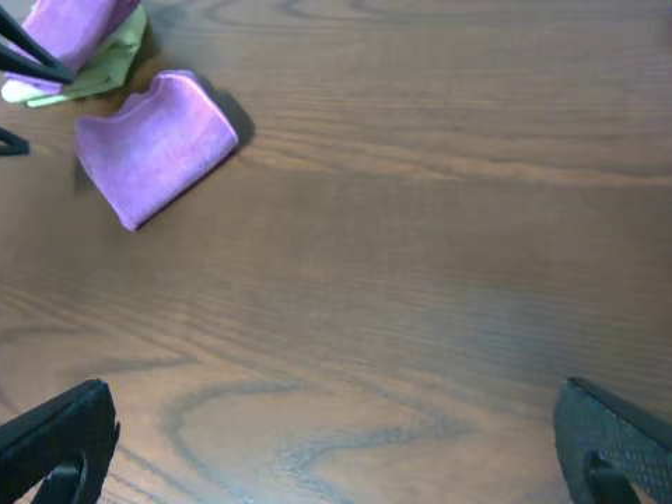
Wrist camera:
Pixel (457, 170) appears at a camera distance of 35.9 centimeters.
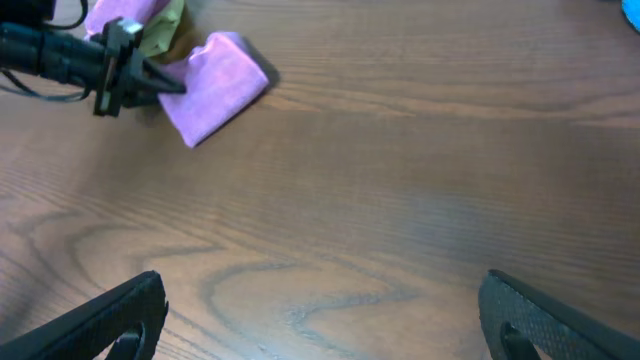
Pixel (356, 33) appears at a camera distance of 43.2 centimeters.
